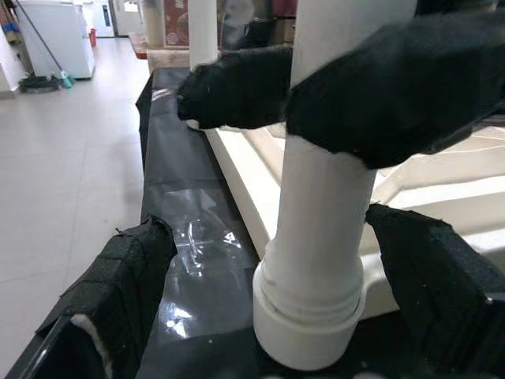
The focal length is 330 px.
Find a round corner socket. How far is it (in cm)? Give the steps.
Pixel: (301, 347)
Endpoints: (253, 308), (350, 337)
Size in the image = sqrt((350 - 253)^2 + (337 - 308)^2) = 101 px
Physical size ≈ 4.7 cm
Depth = focal length * physical size / size in the image = 330 * 4.7 / 101 = 15.4 cm
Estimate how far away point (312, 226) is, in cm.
11.4
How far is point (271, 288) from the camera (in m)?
0.143
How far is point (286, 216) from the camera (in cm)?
12.1
